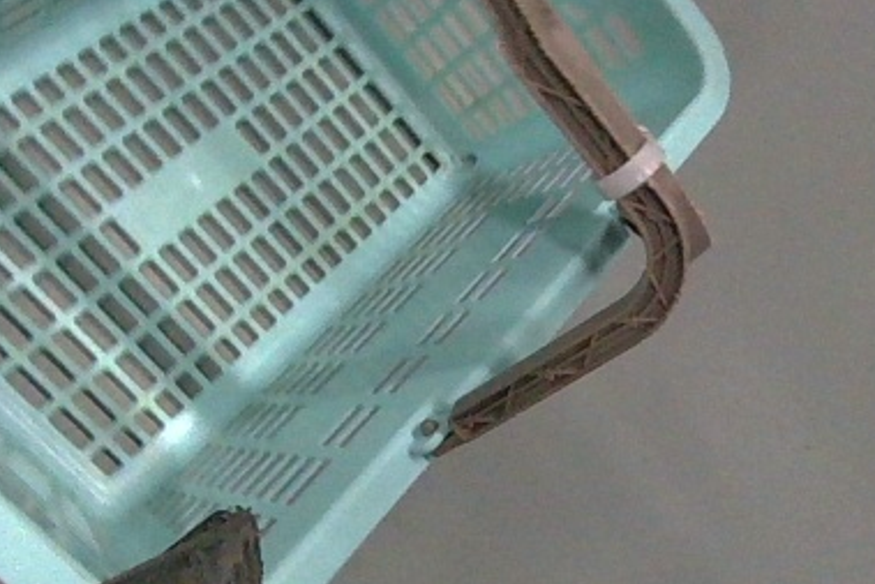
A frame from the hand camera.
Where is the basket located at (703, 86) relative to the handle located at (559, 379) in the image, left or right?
right

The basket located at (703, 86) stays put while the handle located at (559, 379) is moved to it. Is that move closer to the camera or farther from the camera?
farther

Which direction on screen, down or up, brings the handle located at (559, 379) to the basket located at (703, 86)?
up

